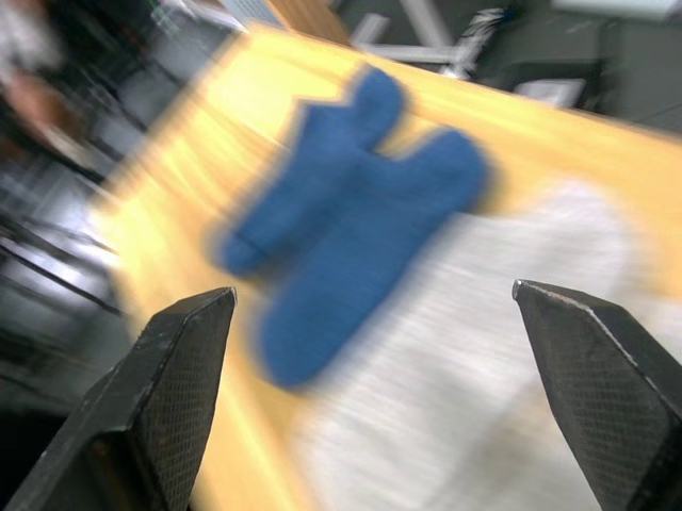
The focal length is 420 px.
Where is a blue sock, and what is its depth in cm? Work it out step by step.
Pixel: (292, 212)
Edges: (244, 274), (381, 71)
Apparent size = √((381 - 244)² + (274 - 71)²) = 245 px
True size ≈ 17.8 cm
Depth = focal length · true size / apparent size = 420 · 17.8 / 245 = 30.5 cm
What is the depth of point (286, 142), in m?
0.352
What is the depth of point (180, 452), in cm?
7.0
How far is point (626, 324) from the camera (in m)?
0.070
